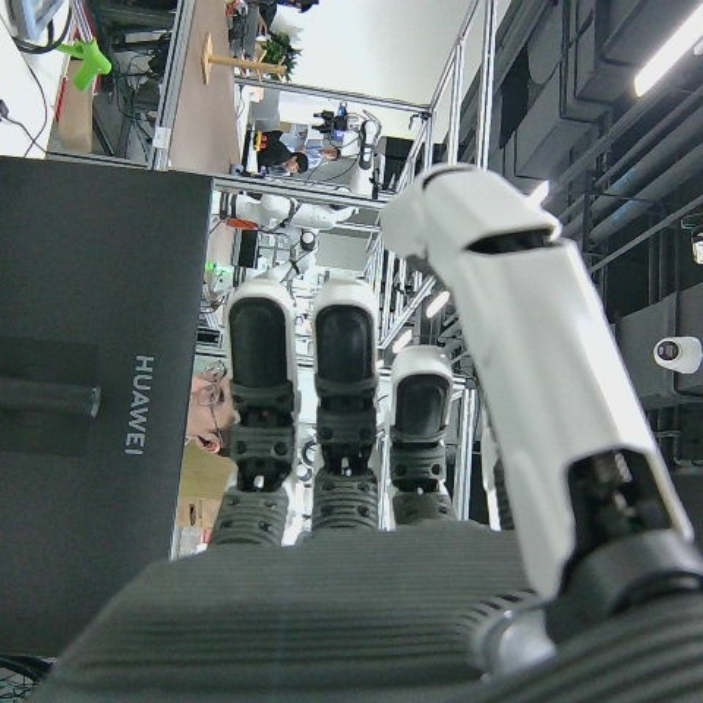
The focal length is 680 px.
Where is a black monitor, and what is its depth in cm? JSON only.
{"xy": [56, 271], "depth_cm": 74.8}
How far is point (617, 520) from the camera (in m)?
0.09
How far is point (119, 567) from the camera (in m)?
0.71
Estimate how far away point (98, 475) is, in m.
0.72
